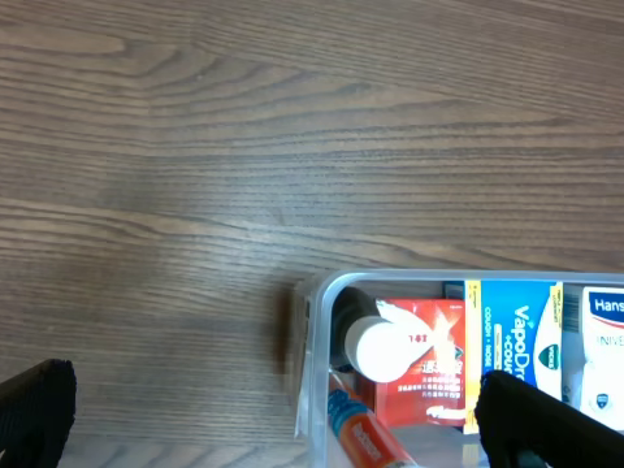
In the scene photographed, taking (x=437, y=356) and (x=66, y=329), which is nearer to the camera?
(x=66, y=329)

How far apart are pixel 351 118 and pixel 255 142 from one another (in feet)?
0.256

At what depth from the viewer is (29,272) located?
10.51 inches

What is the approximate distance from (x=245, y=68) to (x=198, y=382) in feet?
0.761

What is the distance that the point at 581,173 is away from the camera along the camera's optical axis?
387 millimetres

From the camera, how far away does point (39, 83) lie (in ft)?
0.893

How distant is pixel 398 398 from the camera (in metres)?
0.294

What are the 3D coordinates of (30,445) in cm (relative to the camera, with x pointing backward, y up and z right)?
(-7.7, -4.1, -5.5)

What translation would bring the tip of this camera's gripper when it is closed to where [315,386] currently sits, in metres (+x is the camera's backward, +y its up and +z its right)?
(-0.123, -0.045, 0.011)

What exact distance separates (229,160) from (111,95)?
0.308 ft

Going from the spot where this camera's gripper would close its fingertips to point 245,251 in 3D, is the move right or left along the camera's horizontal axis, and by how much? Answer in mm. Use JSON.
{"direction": "left", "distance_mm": 40}

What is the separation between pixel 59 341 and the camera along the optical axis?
0.271m

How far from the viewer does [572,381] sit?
0.331 m

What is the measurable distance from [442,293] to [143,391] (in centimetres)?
23.8

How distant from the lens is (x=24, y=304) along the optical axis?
0.871 ft

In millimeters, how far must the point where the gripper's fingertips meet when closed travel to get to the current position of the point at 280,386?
230

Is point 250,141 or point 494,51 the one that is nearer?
point 250,141

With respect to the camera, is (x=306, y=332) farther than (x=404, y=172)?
No

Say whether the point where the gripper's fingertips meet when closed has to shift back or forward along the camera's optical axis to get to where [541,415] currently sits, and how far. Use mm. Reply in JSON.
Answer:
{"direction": "back", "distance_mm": 17}

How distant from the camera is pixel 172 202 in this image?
0.963 feet

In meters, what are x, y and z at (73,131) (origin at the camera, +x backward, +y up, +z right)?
(-0.277, 0.071, -0.165)

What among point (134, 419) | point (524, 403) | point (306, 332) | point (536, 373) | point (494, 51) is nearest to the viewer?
point (524, 403)

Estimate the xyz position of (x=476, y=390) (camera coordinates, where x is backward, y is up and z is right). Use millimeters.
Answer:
(-313, -113, 117)

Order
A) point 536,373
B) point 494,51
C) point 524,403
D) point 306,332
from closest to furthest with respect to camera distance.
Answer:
1. point 524,403
2. point 306,332
3. point 536,373
4. point 494,51

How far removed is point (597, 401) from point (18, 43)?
482mm

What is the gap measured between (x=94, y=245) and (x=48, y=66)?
0.127m

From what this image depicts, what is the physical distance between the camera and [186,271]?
0.967 ft
